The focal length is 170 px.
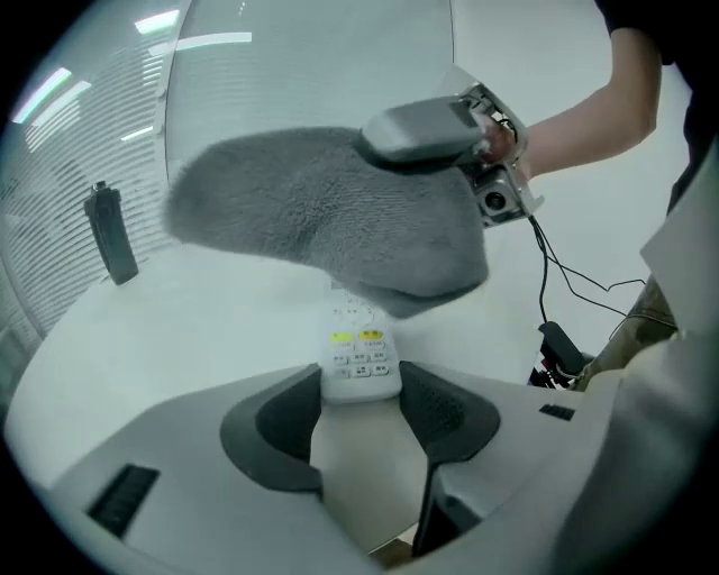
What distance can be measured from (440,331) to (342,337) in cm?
11.3

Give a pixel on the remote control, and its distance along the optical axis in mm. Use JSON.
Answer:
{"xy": [358, 350], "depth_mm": 75}

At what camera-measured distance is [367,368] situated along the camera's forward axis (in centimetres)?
7.0

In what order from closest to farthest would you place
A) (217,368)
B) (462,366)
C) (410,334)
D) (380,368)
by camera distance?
1. (380,368)
2. (217,368)
3. (462,366)
4. (410,334)

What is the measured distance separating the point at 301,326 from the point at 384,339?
0.092 meters

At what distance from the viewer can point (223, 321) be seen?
0.137 metres

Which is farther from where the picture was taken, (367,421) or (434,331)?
(434,331)

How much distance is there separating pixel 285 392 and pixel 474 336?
16.9 cm

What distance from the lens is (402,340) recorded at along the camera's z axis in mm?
140

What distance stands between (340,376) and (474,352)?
128 millimetres

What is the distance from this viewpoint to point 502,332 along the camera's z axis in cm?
14.8

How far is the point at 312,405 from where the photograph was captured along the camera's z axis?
0.060m

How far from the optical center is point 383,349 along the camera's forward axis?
0.249 ft

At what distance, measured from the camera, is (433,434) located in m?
0.046

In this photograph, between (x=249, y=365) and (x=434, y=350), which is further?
(x=434, y=350)

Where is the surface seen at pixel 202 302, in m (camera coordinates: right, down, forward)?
(-0.184, 0.018, 0.156)

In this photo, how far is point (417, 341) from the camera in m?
0.140

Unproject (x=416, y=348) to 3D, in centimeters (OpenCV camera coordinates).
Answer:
(4.7, 5.2, 13.3)
